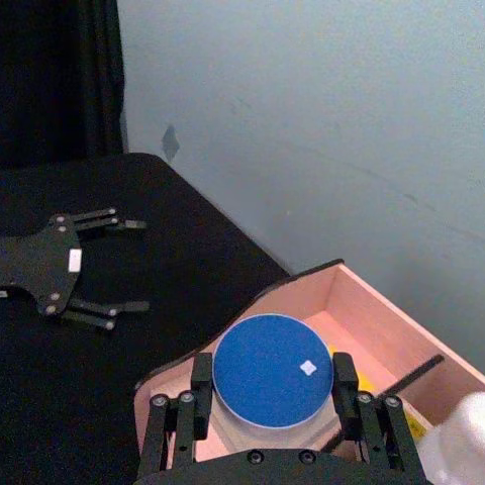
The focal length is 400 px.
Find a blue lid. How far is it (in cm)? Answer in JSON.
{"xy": [273, 366], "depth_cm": 15.3}
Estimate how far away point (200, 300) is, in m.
0.482
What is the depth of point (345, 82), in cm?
39.7
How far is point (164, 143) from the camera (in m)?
0.775
